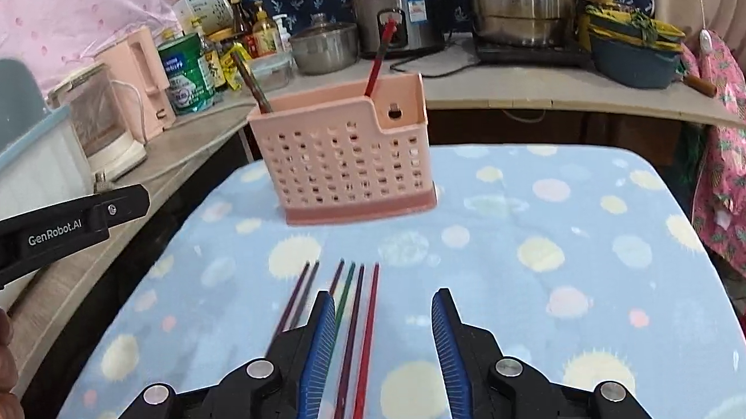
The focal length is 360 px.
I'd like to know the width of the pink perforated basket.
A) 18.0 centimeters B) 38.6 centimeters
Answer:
A
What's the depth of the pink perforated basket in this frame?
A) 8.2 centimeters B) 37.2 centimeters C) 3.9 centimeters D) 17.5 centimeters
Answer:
B
